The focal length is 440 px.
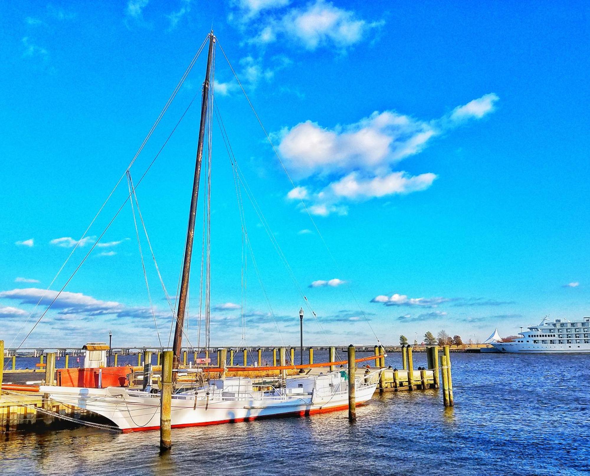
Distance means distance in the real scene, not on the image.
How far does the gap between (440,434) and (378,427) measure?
3.76m

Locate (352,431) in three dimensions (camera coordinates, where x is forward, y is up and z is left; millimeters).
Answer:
(26344, -11679, -3467)

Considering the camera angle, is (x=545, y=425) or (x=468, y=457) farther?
(x=545, y=425)

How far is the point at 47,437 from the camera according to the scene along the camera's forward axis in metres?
24.7

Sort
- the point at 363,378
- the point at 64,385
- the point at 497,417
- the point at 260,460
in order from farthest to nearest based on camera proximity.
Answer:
the point at 363,378
the point at 497,417
the point at 64,385
the point at 260,460

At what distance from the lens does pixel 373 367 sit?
5053cm

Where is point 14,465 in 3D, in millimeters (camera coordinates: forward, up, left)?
(19391, -10085, 12421)

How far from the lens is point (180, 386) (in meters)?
28.6

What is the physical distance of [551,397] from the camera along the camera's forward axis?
138 ft

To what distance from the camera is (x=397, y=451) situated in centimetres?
2217

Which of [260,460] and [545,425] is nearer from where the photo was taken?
[260,460]

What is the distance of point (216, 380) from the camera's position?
28703 millimetres

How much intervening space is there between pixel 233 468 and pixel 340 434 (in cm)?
850

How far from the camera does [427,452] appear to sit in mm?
22172

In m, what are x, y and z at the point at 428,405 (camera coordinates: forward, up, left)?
(36.12, -13.80, -10.98)

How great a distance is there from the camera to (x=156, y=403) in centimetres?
2503

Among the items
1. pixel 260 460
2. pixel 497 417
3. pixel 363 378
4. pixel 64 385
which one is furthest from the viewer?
pixel 363 378

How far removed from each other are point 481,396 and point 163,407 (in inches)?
1326

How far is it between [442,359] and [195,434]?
66.1 ft

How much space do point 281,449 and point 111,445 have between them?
29.1 ft

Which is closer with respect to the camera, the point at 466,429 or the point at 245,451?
the point at 245,451

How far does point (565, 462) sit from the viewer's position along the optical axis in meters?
21.0

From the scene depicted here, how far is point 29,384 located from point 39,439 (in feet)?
19.2
